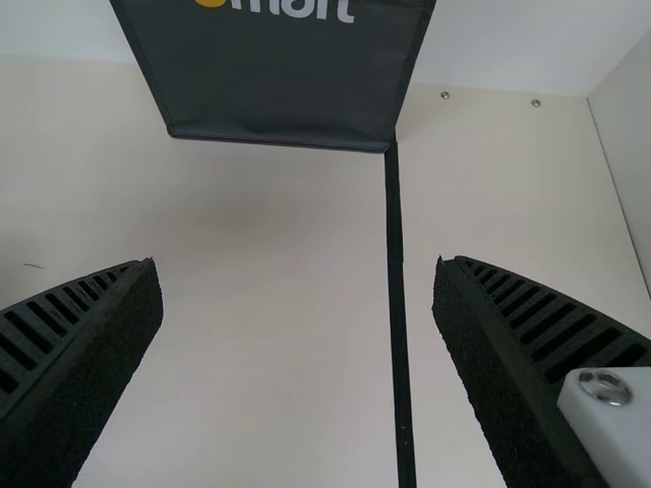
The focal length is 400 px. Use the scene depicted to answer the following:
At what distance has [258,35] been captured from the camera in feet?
1.281

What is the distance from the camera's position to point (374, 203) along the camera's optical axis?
49.9 cm

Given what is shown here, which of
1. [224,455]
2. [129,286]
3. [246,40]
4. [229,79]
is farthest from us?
[229,79]

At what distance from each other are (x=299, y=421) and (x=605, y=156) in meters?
0.541

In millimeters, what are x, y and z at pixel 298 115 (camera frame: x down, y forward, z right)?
(-157, 490, -34)

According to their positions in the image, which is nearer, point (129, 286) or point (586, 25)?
point (129, 286)

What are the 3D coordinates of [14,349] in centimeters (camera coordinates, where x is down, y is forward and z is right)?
(2.0, 7.5, -5.9)

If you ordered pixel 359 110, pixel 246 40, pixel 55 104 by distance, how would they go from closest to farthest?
pixel 246 40 < pixel 359 110 < pixel 55 104

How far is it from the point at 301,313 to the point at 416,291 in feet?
0.433

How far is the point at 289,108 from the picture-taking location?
0.478 metres

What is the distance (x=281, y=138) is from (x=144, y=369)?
12.44 inches

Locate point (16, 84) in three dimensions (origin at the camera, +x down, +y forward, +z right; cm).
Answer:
(-21.8, 54.4, -42.6)

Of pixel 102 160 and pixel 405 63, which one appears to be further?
pixel 102 160

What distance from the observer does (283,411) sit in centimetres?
39.1

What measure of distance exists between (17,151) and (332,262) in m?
0.421

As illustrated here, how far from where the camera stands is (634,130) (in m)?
0.510

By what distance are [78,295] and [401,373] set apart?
0.370 meters

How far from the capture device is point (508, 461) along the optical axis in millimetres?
72

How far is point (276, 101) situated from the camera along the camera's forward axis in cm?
46.9

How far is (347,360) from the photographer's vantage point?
0.416 metres

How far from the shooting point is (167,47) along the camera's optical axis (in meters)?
0.405

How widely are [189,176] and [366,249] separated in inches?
9.39

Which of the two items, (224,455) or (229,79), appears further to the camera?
(229,79)
